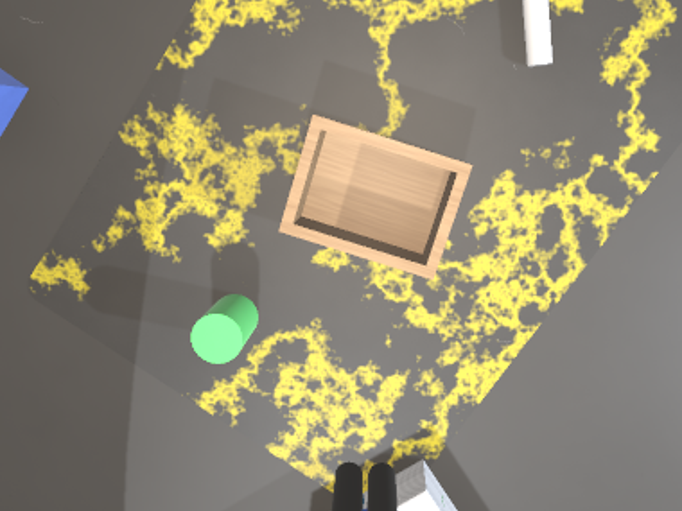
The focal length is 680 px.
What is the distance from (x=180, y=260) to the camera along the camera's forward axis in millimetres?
438

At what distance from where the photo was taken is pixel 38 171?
434mm

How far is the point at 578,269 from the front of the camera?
421mm

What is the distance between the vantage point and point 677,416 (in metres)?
0.434

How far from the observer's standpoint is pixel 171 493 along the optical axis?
0.467 meters

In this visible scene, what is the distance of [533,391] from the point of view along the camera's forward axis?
1.435ft

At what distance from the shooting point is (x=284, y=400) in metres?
0.450

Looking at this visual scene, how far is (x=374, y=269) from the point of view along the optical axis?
430mm
